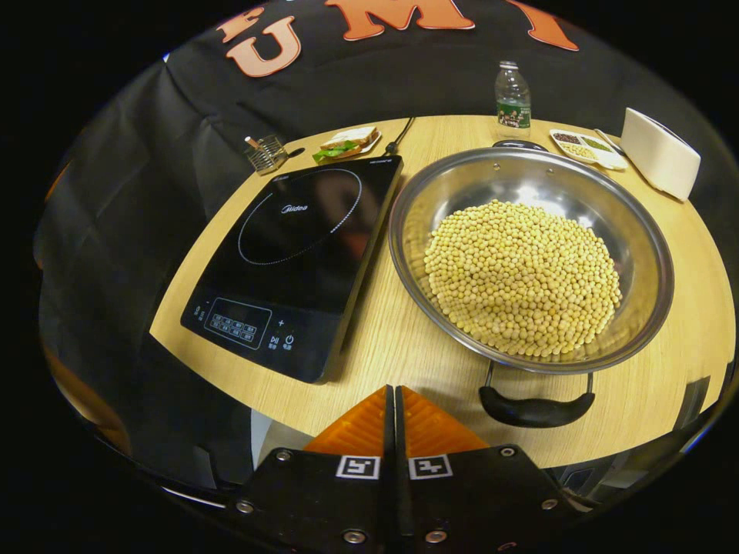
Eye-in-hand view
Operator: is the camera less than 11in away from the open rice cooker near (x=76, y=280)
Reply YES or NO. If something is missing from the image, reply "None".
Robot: None
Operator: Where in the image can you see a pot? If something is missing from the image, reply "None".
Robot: (x=530, y=262)
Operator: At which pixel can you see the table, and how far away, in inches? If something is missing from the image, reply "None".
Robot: (x=405, y=346), 8in
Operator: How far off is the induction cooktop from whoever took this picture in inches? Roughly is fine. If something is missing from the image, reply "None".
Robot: 9in
